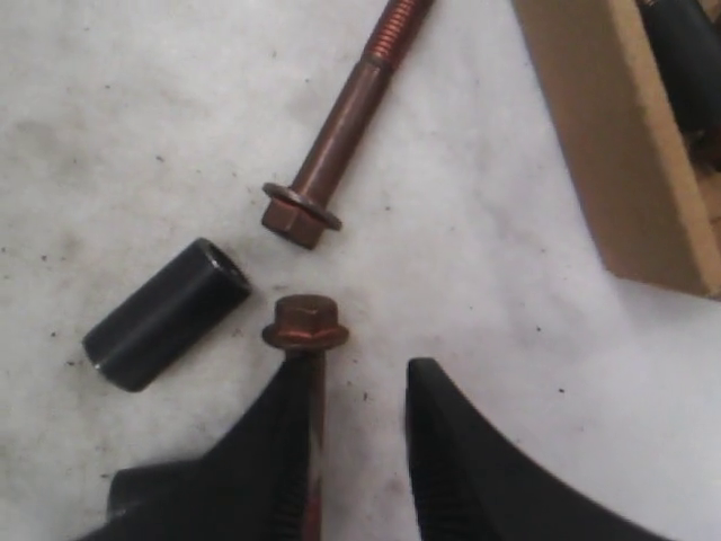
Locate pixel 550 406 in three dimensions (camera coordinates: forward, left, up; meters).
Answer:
(0.150, -0.051, -0.044)

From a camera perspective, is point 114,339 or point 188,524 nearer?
point 188,524

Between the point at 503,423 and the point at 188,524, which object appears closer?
the point at 188,524

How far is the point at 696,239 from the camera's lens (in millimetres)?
110

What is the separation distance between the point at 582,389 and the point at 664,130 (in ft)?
0.245

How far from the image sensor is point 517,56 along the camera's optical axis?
143 millimetres

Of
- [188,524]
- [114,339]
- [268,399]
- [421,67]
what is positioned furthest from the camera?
[421,67]

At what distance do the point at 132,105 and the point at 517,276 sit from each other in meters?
0.105

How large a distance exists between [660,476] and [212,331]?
0.425ft

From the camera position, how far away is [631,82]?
11.0 cm

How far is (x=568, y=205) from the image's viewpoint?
147 millimetres

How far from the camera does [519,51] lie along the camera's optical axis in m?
0.143

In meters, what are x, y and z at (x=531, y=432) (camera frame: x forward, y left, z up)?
(0.149, -0.046, -0.050)

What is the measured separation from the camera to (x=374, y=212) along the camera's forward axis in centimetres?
14.0

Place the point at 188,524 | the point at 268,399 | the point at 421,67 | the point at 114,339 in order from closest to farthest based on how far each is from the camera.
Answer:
the point at 188,524 → the point at 268,399 → the point at 114,339 → the point at 421,67

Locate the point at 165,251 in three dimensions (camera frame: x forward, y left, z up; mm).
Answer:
(133, 47, -2)

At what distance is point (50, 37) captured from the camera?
0.126 m

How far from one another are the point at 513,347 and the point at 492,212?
3.6 centimetres

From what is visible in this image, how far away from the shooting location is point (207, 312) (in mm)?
122

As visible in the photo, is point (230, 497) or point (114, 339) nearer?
point (230, 497)

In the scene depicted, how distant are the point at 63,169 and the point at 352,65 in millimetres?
72

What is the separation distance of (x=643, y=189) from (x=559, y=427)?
0.226 feet

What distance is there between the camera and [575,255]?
0.487 ft
